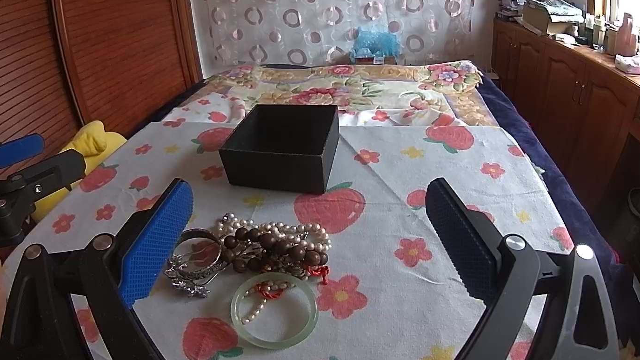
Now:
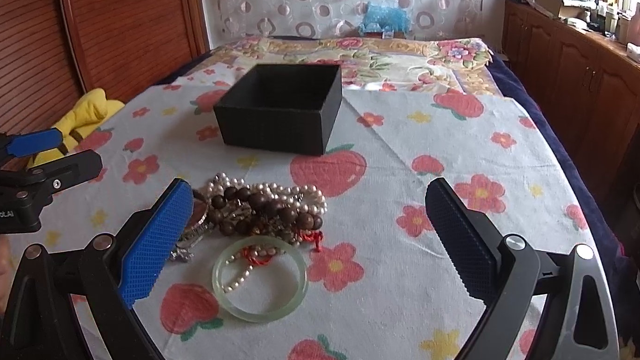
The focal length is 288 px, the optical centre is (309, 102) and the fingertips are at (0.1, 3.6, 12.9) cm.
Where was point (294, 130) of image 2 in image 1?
[296, 171]
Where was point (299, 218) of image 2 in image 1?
[307, 255]
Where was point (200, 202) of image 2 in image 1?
[212, 242]
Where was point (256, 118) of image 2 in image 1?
[261, 162]
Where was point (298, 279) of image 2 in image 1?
[309, 310]
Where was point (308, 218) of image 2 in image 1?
[315, 255]
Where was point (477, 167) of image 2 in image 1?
[468, 198]
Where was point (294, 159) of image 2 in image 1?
[297, 198]
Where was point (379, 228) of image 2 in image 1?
[379, 260]
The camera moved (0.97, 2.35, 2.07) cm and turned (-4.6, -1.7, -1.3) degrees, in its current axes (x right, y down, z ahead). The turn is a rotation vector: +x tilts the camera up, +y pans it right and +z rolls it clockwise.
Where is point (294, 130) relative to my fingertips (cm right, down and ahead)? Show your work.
Same point in image 1: (296, 171)
Lens distortion: too large to triangulate
Depth ≈ 30.2 cm
Right of the camera = (x − centre x) × depth ÷ focal length = (294 − 309) × 30.2 ÷ 288 = -1.6 cm
Down from the camera = (y − centre y) × depth ÷ focal length = (130 − 102) × 30.2 ÷ 288 = 2.9 cm
Offset = (right, down, depth) − fingertips = (-1.6, 2.9, 30.2) − (0.1, 3.6, 12.9) = (-1.7, -0.7, 17.3) cm
If I closed now, would that point be between the fingertips? no
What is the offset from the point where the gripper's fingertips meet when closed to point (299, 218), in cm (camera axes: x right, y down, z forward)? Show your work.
Same point in image 1: (307, 255)
Lens distortion: large, but it has little effect on this depth
Without the rotation = (307, 255) rotated by (4.6, 1.7, 1.3) degrees = (312, 227)
Disparity in x = 312 − 299 = 13 px
Pixels from centre = 312 − 309 = 3 px
Depth = (focal length × move right − pixels from centre × move ahead) ÷ disparity = (288 × 0.97 − 3 × 2.07) ÷ 13 = (279.36 − 6.21) ÷ 13 = 273.15 ÷ 13 = 21.0 cm
Right of the camera ≈ -0.8 cm
Down from the camera ≈ 9.0 cm
Offset = (right, down, depth) − fingertips = (-0.8, 9.0, 21.0) − (0.1, 3.6, 12.9) = (-0.9, 5.4, 8.1) cm
If I closed now, would that point be between the fingertips? no
